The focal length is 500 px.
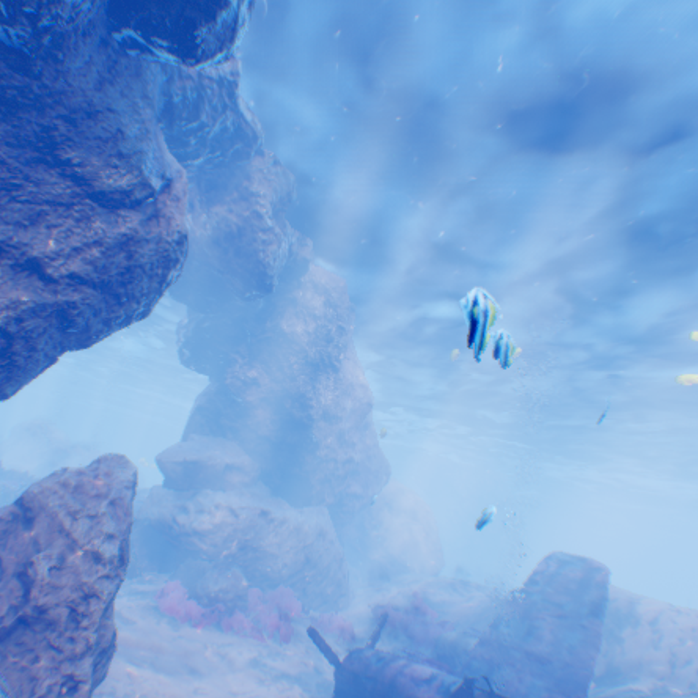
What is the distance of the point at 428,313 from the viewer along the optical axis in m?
22.5

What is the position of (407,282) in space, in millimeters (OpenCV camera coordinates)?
(2254, -2598, 20120)

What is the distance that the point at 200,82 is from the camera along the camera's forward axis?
31.7 ft

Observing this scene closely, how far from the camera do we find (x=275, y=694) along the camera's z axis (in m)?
11.2

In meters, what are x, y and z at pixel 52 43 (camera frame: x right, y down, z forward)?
(-3.62, -3.71, 6.02)

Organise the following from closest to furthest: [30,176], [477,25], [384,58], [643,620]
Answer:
[30,176] < [477,25] < [384,58] < [643,620]

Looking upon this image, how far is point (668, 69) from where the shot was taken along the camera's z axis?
10.2 metres

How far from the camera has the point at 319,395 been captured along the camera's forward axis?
1947 cm

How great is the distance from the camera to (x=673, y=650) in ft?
40.4

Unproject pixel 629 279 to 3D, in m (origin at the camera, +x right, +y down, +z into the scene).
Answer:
(9.01, -2.23, 17.03)

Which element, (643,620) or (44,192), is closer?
(44,192)

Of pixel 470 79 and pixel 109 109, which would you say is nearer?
pixel 109 109

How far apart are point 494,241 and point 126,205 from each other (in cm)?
1196

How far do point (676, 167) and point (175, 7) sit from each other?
11.5m

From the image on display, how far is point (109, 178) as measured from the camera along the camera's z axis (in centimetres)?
735

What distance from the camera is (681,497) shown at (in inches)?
1963

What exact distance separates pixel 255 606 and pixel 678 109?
55.2 ft

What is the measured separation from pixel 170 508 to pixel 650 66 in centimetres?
1704

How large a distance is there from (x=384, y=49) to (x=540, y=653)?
531 inches

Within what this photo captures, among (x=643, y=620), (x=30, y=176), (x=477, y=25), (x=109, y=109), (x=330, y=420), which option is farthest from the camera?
(x=330, y=420)

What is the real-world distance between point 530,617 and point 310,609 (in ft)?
29.8

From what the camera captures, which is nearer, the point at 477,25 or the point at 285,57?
the point at 477,25

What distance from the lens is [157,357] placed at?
4069 centimetres
